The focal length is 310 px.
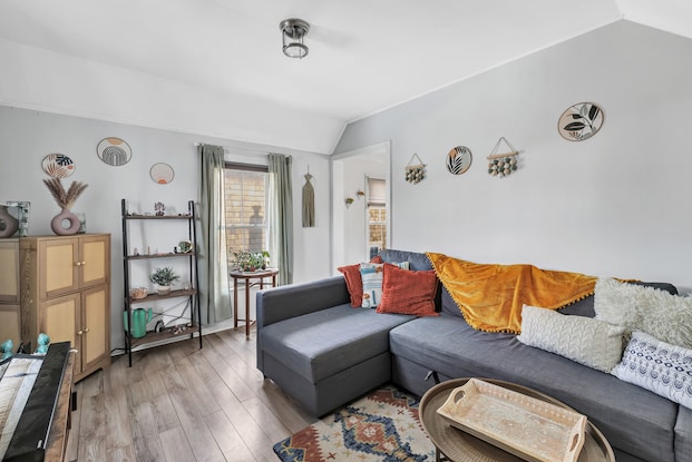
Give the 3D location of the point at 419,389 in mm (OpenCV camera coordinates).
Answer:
(504, 1088, 2155)

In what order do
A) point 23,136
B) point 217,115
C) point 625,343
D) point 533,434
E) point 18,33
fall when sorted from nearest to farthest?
point 533,434
point 625,343
point 18,33
point 23,136
point 217,115

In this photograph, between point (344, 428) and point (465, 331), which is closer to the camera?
point (344, 428)

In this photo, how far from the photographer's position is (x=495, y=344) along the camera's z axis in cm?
201

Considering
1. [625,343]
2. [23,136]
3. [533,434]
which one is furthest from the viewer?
[23,136]

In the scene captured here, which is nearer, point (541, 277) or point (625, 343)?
point (625, 343)

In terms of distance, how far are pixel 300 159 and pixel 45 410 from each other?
3489 millimetres

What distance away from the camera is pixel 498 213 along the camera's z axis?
267cm

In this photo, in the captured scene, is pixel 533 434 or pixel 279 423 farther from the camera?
pixel 279 423

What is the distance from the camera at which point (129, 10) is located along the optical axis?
187cm

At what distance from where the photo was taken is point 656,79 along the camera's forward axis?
6.31 ft

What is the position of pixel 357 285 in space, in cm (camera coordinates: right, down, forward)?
(10, 51, 292)

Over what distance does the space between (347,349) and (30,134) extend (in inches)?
120

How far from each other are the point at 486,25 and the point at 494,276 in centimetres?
175

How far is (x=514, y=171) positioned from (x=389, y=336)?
1.66 meters

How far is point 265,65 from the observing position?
8.39 ft

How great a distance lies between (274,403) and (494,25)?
2.93 metres

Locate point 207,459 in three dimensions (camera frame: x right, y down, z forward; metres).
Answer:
(-0.74, 1.22, 1.67)

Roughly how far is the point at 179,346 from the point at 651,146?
409 centimetres

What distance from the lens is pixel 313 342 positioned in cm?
208

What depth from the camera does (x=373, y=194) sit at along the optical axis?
17.9ft

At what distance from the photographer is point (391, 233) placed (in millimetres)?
3526

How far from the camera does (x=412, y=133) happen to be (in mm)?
3291
